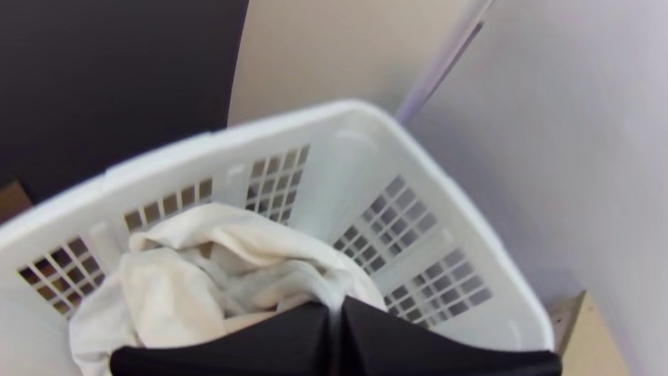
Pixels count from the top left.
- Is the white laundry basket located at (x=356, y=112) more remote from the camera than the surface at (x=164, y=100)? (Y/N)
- N
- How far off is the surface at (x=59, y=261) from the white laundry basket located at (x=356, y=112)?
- 0.378 metres
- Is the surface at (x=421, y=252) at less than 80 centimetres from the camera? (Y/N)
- Y
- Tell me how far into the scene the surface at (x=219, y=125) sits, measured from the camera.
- 1.104 metres
